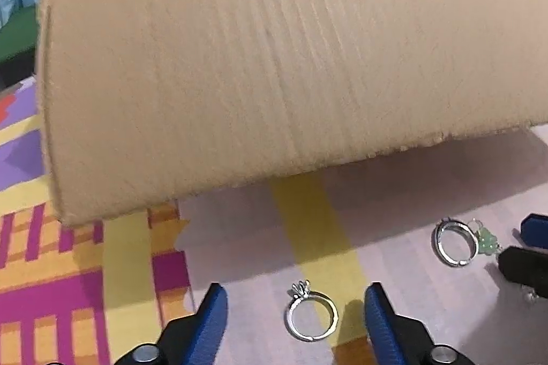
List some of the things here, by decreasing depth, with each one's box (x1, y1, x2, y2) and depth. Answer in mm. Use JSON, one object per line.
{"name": "silver ring", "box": [432, 219, 479, 268], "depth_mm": 152}
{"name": "green charm", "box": [468, 219, 501, 255], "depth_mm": 147}
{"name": "silver ring", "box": [284, 280, 339, 343], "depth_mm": 135}

